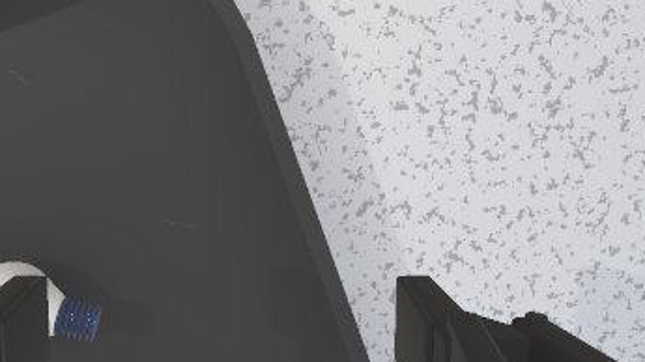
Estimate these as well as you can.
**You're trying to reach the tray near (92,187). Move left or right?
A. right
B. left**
B. left

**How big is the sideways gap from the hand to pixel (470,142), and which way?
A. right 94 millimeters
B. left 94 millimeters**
A. right 94 millimeters

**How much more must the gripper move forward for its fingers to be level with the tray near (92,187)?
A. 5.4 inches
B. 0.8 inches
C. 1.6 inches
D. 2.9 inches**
D. 2.9 inches

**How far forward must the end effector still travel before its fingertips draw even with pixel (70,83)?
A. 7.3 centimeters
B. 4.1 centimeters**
A. 7.3 centimeters

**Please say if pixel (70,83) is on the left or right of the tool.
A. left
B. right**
A. left

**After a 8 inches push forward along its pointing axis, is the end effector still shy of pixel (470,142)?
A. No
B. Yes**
A. No

